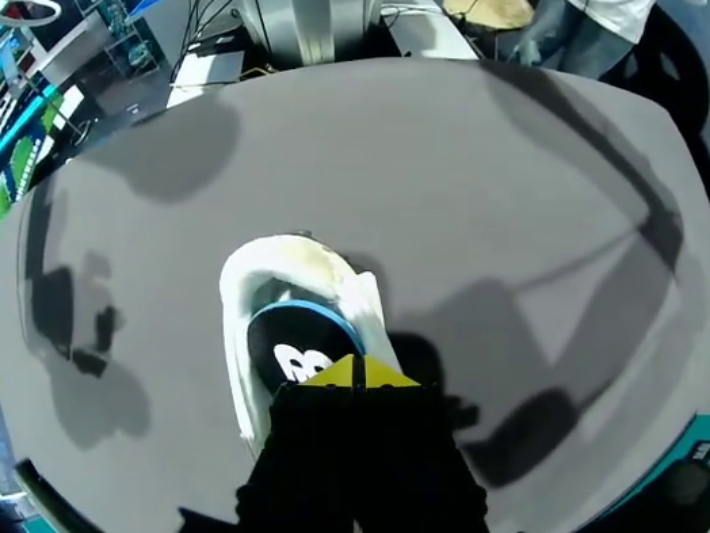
straight-line distance the point at (163, 250) to the insole at (298, 342) (inches) = 7.5
camera range to the insole at (298, 342) (inches) = 5.1
depth of the point at (348, 229) (inches) = 8.9
the point at (281, 58) depth from viewpoint (inches) = 21.4
the point at (220, 197) distance from lens (inches) = 9.3
farther object (the point at (163, 250) | the point at (231, 410)) = point at (163, 250)
the point at (184, 52) depth (from camera) (inches) = 23.3
